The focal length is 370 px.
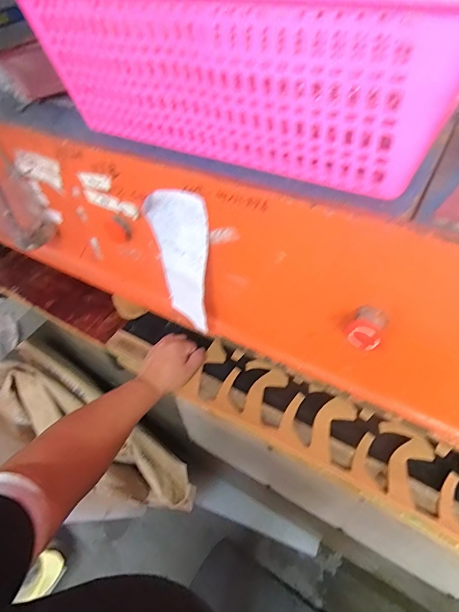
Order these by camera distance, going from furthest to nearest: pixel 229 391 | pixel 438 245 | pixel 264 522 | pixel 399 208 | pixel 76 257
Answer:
pixel 264 522
pixel 76 257
pixel 229 391
pixel 399 208
pixel 438 245

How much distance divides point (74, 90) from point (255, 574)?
1380 mm

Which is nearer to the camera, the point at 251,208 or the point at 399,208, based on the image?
the point at 399,208

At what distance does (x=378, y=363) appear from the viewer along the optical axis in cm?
44.9

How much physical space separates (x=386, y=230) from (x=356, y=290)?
0.089 meters

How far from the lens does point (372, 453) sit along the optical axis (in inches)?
19.11

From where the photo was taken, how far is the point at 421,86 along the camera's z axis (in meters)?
0.261

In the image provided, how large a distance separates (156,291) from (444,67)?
0.460 m

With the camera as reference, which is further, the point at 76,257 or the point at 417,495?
the point at 76,257

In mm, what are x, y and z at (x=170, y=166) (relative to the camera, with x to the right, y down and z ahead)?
(-66, -156, 416)

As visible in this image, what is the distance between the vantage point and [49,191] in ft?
1.927

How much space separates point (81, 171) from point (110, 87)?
125 mm

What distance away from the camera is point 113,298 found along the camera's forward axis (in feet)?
2.377

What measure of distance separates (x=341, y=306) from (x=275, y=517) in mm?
1097

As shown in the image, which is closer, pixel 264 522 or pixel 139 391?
pixel 139 391

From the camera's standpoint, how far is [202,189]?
407 mm

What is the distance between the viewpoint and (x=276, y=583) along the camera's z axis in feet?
3.874

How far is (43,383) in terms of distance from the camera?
110.3 cm

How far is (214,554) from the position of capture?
122.0cm

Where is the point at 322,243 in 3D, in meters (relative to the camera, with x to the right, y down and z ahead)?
(0.094, -0.063, 0.375)

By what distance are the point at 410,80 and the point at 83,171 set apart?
404mm

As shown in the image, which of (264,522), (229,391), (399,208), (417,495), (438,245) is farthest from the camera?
(264,522)

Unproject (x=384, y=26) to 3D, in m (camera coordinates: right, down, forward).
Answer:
(0.101, -0.182, 0.243)
